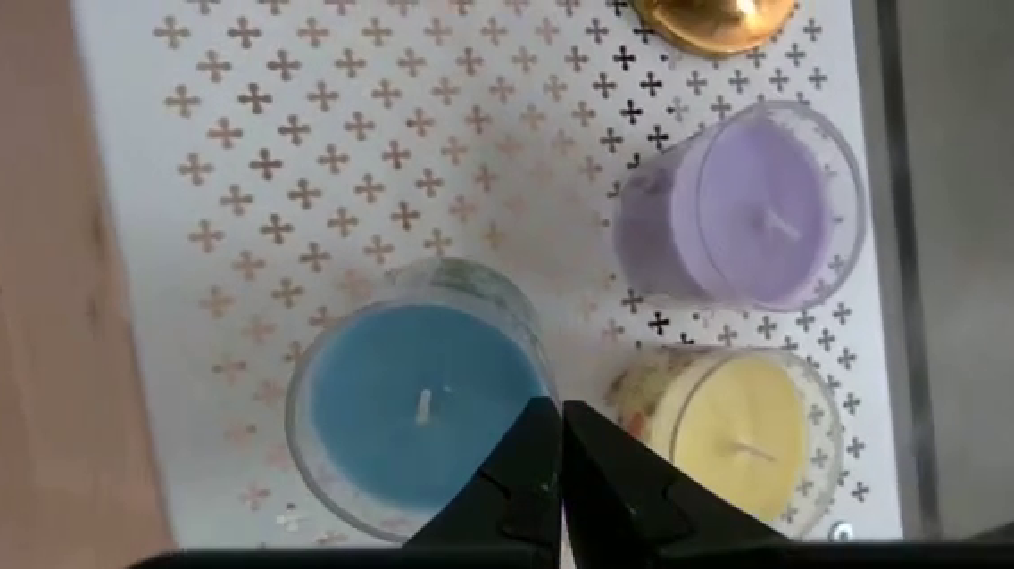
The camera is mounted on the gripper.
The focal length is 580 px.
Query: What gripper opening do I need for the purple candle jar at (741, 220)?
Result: 4.9 cm
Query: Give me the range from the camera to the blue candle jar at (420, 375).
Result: 10.7 cm
